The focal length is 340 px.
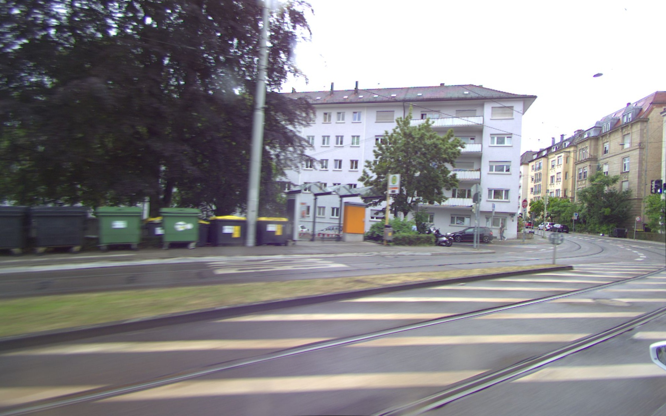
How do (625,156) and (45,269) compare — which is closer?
(45,269)

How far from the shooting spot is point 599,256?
624 inches

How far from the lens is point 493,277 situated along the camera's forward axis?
8403 millimetres

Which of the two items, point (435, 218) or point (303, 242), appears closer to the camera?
point (303, 242)

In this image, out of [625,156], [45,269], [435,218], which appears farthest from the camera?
[625,156]

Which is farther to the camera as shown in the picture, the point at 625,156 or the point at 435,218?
the point at 625,156

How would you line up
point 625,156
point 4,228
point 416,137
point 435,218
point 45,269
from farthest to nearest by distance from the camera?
point 625,156 > point 435,218 > point 416,137 > point 4,228 > point 45,269

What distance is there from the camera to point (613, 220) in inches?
2077

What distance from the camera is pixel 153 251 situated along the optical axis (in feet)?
37.7

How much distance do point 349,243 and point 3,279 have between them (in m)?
11.6

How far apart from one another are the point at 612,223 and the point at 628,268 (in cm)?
5419

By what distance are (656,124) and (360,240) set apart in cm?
6037

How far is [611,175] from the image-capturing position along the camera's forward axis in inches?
2171

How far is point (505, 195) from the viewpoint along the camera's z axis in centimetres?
3620

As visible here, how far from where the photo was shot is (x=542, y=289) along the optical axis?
23.6ft

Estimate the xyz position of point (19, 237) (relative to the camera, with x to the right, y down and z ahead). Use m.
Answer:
(-9.27, 0.76, 10.03)

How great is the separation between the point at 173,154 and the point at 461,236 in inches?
1130

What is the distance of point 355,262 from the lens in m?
11.2

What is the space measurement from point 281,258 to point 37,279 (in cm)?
643

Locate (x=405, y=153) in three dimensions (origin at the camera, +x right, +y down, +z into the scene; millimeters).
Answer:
(5124, -4023, 25048)

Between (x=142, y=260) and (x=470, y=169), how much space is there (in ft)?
109

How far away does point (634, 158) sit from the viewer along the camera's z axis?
52.7 m

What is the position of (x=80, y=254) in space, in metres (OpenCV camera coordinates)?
(-7.81, 1.31, 10.47)
